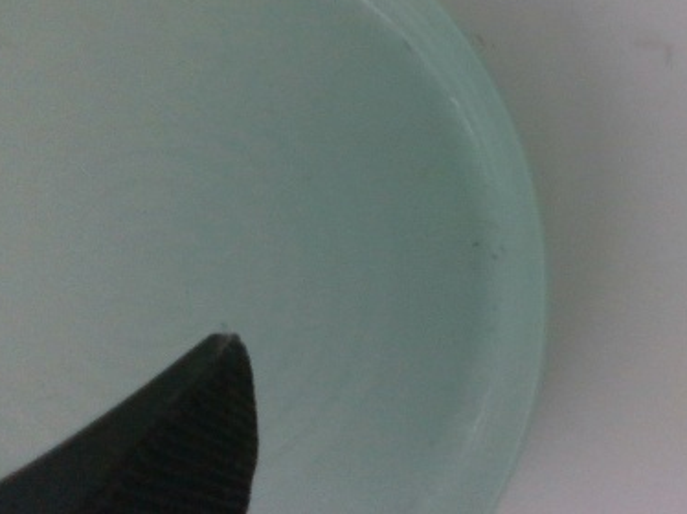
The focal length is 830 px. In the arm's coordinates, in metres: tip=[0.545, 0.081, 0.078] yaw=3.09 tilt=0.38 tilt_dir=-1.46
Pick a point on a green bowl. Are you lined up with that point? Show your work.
Green bowl: pixel (193, 144)
Spot straight below the gripper: (504, 330)
Error right in the picture ~ -0.075 m
Error up in the picture ~ 0.045 m
Picture right, in the arm's axes = (cos(yaw), sin(yaw)) = (cos(3.09), sin(3.09)) = (-0.999, 0.052)
Picture up, in the arm's axes = (-sin(yaw), cos(yaw)) = (-0.052, -0.999)
Move = error right * picture right + error up * picture up = -0.075 * (-0.999, 0.052) + 0.045 * (-0.052, -0.999) = (0.073, -0.049) m
Goal = tip + move = (0.545, 0.081) + (0.073, -0.049) = (0.618, 0.032) m
Length of the move = sqrt(0.073**2 + (-0.049)**2) = 0.088 m
Lined up (within 0.02 m)? 0.088 >= 0.02, so no
